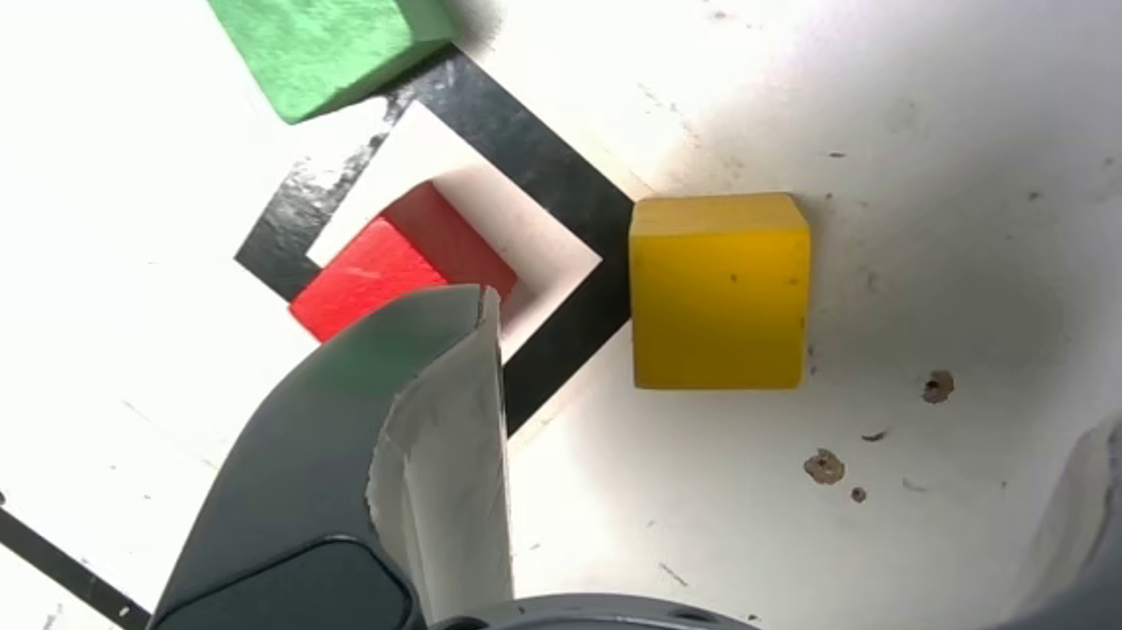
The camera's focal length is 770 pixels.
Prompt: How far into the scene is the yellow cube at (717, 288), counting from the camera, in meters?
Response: 0.177 m.

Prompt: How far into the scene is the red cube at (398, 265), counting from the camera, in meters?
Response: 0.193 m.

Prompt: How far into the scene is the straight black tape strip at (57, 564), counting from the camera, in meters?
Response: 0.330 m.

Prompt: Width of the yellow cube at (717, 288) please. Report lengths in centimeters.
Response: Something like 4.0 cm.

